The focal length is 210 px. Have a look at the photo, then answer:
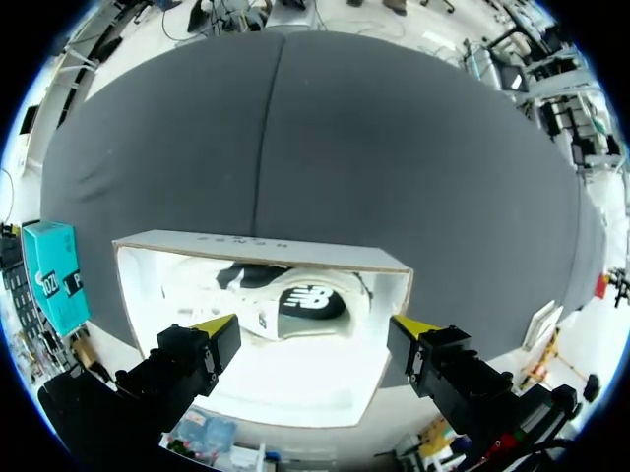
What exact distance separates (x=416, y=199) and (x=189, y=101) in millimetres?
403

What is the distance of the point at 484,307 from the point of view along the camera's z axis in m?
0.322

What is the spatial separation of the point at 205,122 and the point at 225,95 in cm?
5.3

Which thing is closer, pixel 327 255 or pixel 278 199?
pixel 327 255

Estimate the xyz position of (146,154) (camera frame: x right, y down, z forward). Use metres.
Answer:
(-0.300, -0.153, 0.254)

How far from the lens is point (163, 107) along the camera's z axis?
239mm

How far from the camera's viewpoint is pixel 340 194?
27.8 centimetres

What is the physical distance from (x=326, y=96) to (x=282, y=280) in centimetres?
26.1

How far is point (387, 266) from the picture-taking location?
0.648ft

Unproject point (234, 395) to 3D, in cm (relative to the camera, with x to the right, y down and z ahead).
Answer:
(-15.2, 29.1, 29.0)

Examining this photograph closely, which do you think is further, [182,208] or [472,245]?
[472,245]

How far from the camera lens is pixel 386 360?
0.702 feet

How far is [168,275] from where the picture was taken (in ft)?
0.770

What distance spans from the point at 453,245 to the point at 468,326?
0.661 ft

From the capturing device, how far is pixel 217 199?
0.898 ft

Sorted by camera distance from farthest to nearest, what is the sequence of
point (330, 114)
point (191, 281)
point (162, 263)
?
1. point (162, 263)
2. point (330, 114)
3. point (191, 281)

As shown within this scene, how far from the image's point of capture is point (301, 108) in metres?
0.255

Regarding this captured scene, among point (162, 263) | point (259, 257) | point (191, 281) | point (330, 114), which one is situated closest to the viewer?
point (259, 257)

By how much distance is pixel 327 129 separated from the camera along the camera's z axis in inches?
10.29

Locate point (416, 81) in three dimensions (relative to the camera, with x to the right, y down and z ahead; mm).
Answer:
(174, -275, 246)

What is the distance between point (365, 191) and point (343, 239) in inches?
2.95

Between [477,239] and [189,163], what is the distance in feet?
1.658

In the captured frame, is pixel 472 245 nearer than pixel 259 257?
No
